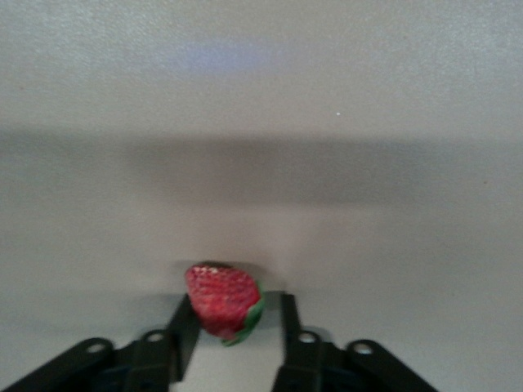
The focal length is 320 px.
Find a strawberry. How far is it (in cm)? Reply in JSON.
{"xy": [227, 302], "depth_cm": 13.5}
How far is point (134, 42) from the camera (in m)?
0.120
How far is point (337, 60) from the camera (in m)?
0.127
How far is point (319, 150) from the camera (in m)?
0.138
